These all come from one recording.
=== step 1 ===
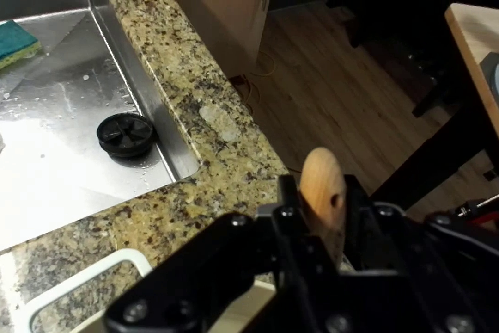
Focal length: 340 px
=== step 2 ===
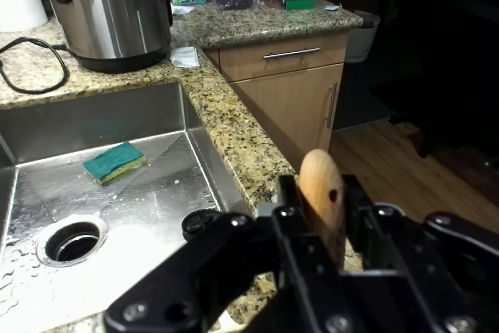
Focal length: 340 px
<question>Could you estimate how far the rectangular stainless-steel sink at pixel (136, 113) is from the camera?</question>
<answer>31 inches</answer>
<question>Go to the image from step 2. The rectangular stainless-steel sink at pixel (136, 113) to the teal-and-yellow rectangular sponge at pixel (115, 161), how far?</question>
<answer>5 inches</answer>
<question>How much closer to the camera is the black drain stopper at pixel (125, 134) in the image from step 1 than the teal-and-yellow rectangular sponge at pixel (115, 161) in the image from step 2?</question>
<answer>8 inches</answer>
